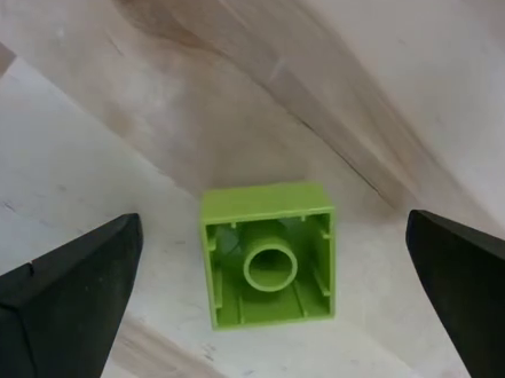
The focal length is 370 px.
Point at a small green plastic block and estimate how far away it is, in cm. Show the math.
Location: (266, 222)
Endpoints: (264, 186), (277, 322)
Size in pixels = √((277 - 264)² + (322 - 186)²) = 137 px
True size ≈ 3.5 cm
Distance = focal length · true size / size in pixels = 370 · 3.5 / 137 = 9.5 cm
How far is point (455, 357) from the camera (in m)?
0.14
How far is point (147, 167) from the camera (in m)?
0.10
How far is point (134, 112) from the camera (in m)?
0.10
